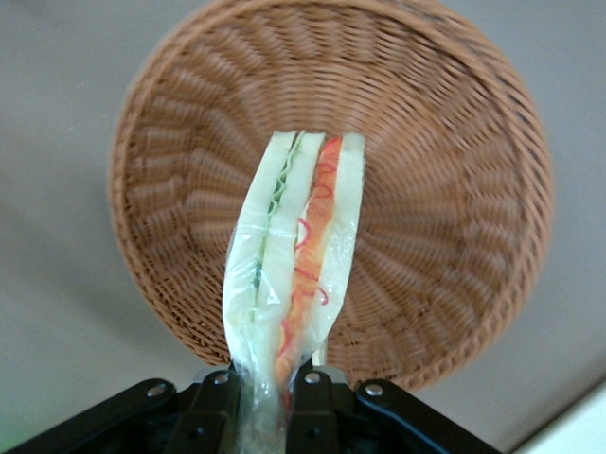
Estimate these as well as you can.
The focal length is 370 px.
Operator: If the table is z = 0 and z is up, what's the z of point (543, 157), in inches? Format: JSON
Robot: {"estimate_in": 2.3}
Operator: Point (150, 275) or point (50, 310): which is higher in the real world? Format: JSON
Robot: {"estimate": "point (150, 275)"}
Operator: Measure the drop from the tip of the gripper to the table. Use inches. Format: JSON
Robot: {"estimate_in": 5.9}
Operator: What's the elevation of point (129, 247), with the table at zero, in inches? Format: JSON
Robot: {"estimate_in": 2.1}
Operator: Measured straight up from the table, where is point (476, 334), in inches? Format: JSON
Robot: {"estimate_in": 2.3}
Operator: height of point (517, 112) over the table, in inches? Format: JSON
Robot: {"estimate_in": 2.2}
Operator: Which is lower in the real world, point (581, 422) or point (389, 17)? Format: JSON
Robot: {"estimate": "point (581, 422)"}
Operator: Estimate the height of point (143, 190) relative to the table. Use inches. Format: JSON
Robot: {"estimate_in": 1.6}
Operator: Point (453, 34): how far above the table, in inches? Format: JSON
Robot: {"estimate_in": 2.2}
